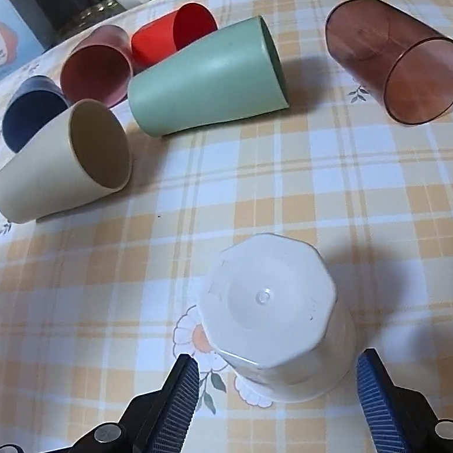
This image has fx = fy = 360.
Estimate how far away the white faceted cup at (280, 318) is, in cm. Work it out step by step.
True span ≈ 4.6 cm
Edge pixels: (215, 350), (338, 291)
Apparent span = √((338 - 215)² + (350 - 291)²) = 136 px
Depth = focal length · true span / apparent span = 360 · 4.6 / 136 = 12.2 cm
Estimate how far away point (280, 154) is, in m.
0.233
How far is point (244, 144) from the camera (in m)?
0.243
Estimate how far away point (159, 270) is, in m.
0.215
